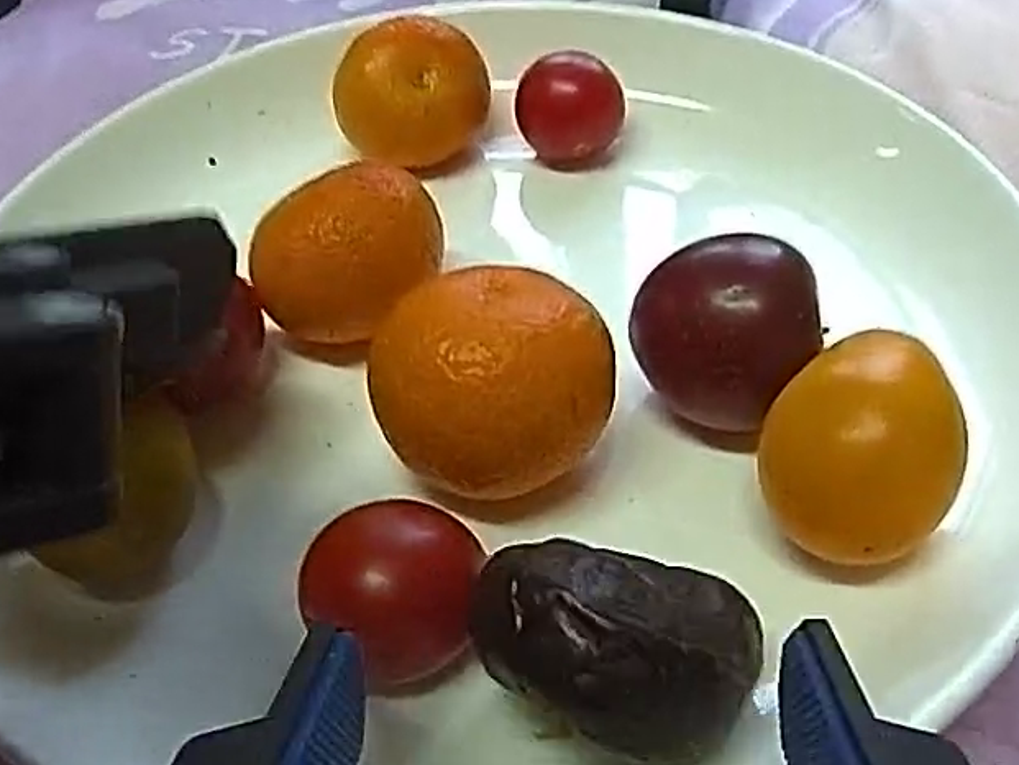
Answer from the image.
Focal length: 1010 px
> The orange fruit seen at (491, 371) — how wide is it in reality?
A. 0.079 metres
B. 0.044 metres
B
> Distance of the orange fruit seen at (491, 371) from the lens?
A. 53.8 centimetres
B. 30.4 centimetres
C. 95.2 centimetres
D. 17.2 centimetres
D
